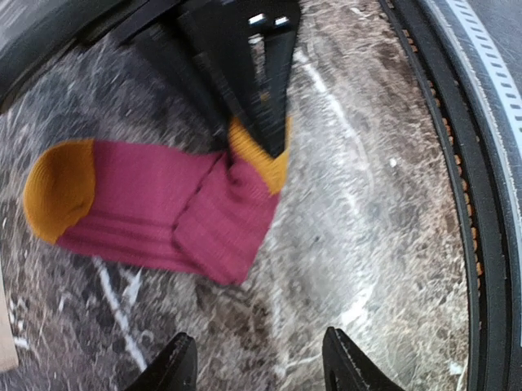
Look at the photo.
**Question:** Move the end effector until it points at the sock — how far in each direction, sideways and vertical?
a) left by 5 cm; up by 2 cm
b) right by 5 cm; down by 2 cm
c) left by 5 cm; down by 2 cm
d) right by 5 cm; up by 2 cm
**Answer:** a)

